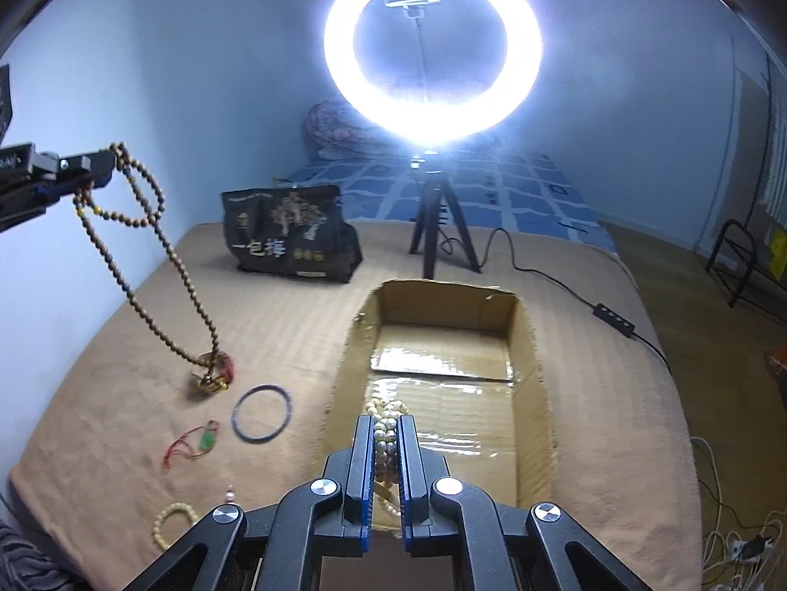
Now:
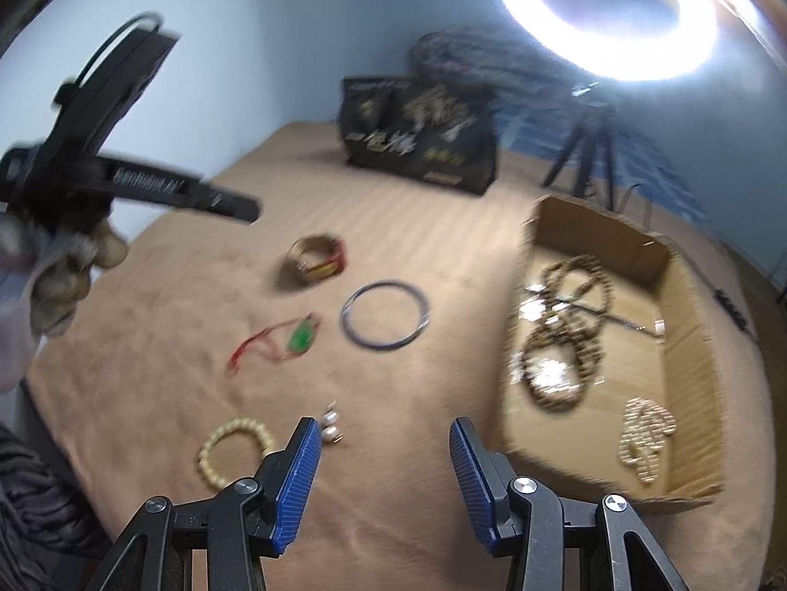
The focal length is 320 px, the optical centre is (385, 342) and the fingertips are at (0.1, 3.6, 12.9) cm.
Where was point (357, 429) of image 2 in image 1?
[248, 502]
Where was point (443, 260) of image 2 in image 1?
[307, 357]
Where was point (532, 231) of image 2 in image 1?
[369, 320]
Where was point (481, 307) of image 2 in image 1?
[331, 395]
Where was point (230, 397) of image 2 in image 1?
[167, 488]
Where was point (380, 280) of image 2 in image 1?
[257, 385]
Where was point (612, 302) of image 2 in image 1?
[460, 360]
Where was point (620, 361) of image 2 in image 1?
[464, 416]
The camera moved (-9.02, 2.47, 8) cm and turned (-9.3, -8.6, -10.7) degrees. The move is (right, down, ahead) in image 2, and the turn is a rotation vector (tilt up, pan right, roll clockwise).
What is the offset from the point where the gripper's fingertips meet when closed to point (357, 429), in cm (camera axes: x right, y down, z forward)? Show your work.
Same point in image 1: (248, 502)
Lens distortion: too large to triangulate
Depth ≈ 21.0 cm
Right of the camera ≈ -1.9 cm
Down from the camera ≈ 5.9 cm
Offset = (right, down, depth) − fingertips = (-1.9, 5.9, 21.0) − (0.1, 3.6, 12.9) = (-2.0, 2.3, 8.1) cm
Between the fingers? no
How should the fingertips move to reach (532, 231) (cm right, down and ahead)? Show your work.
Same point in image 1: (369, 320)
Lens distortion: too large to triangulate
Depth ≈ 26.8 cm
Right of the camera ≈ 14.0 cm
Down from the camera ≈ -10.5 cm
Offset = (right, down, depth) − fingertips = (14.0, -10.5, 26.8) − (0.1, 3.6, 12.9) = (13.9, -14.1, 13.9) cm
Between the fingers? no
